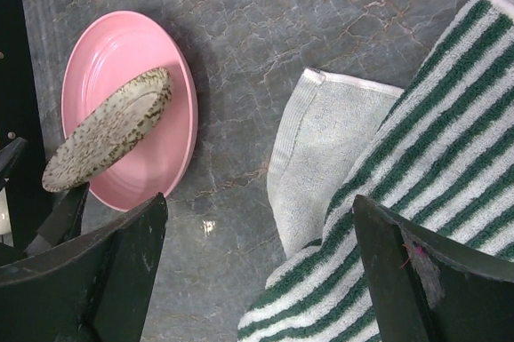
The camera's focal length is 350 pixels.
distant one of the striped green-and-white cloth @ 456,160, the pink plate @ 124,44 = pink plate
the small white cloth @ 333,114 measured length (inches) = 5
